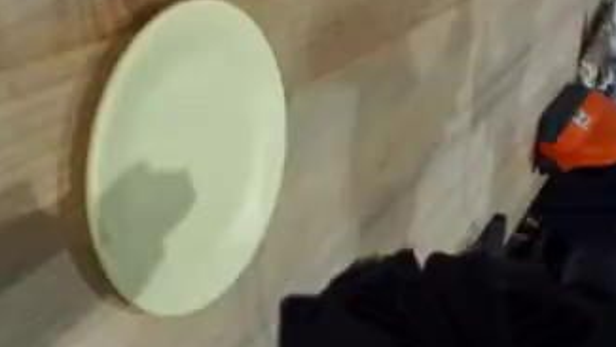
1. depth from camera for the spot at pixel 120,190
A. 38.8 cm
B. 13.2 cm
C. 22.6 cm
D. 7.7 cm
C
2. Camera-to-spot at pixel 235,213 range?
A. 6.1 cm
B. 29.0 cm
C. 13.3 cm
B
3. The plate at 188,154 — depth?
A. 25.5 cm
B. 12.9 cm
A
